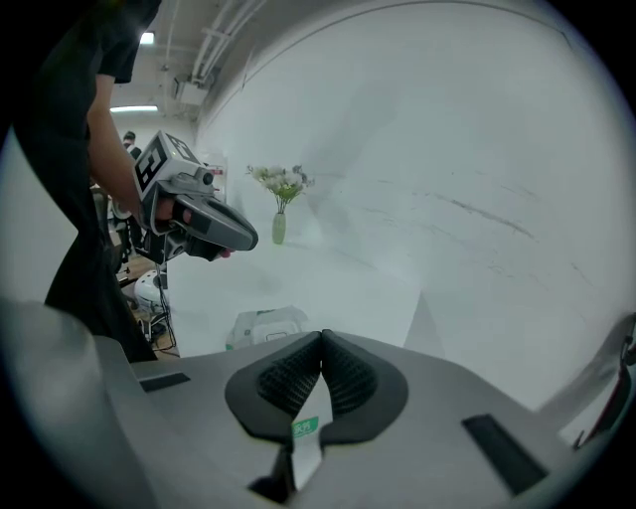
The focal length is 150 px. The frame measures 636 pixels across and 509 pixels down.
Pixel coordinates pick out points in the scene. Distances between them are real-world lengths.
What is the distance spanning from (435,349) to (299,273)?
0.669m

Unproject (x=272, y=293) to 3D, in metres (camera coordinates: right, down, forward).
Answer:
(-0.119, 0.098, 0.378)

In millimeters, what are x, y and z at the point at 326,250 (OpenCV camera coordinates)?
(38, -29, 720)

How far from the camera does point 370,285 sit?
485mm

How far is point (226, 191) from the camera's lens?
1.695 meters

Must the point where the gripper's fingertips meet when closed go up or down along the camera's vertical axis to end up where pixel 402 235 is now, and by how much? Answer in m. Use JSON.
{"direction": "up", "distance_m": 0.133}

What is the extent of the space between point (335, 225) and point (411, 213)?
0.344 metres

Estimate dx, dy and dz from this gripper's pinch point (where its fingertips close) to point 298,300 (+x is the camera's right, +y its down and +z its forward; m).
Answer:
(-0.043, 0.060, 0.264)

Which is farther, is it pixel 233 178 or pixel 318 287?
pixel 233 178

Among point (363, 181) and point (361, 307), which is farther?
point (363, 181)

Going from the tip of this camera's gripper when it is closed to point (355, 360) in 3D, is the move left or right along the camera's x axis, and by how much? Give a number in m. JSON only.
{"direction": "right", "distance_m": 0.028}

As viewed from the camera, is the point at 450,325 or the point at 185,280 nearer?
the point at 185,280

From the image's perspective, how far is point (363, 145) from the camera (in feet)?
1.797

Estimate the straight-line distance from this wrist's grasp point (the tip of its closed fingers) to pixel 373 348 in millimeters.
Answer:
48

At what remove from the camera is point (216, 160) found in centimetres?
146.5

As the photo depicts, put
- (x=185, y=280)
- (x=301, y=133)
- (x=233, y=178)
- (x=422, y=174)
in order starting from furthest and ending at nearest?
(x=233, y=178) → (x=301, y=133) → (x=422, y=174) → (x=185, y=280)

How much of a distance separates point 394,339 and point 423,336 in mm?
401

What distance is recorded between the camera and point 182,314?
9.59 inches

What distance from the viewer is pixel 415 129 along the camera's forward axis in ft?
1.328

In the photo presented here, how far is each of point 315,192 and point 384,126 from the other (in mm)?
442

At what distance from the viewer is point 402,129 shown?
43.3 cm

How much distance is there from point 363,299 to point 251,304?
297mm

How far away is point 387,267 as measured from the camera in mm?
585

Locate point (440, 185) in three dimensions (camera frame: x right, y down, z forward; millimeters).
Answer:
(420, -244, 407)

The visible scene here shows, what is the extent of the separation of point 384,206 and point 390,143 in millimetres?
257

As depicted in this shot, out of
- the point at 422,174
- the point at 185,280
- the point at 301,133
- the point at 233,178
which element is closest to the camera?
the point at 185,280

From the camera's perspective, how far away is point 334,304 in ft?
1.246
